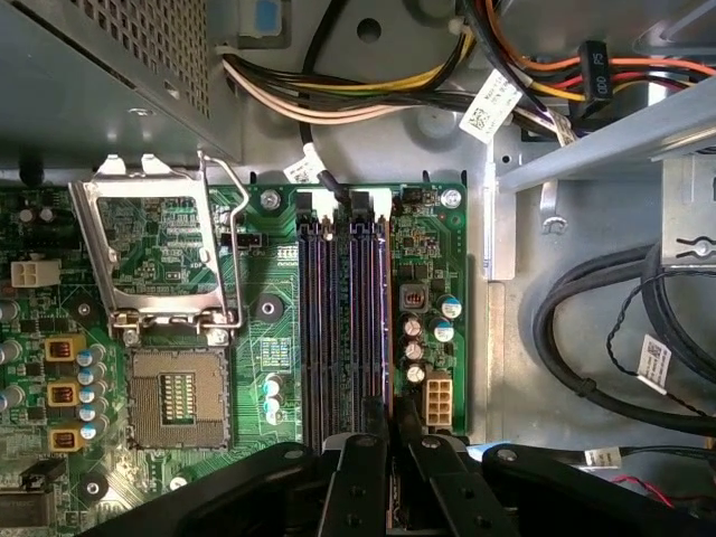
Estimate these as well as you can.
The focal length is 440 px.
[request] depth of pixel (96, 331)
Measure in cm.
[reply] Somewhere near 18 cm.
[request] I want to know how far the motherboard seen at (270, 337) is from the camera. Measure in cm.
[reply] Maybe 18 cm.
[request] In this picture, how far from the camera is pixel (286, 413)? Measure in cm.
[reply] I'd estimate 18 cm.
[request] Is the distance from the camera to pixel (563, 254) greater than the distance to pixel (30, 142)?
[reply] Yes
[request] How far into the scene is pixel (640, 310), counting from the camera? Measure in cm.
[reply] It's roughly 19 cm from the lens.
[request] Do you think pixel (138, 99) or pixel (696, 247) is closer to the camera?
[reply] Pixel (138, 99) sits closer.
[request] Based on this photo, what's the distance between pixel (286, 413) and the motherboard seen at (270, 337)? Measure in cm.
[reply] The distance is about 3 cm.
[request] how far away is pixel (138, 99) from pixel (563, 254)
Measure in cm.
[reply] approx 17 cm
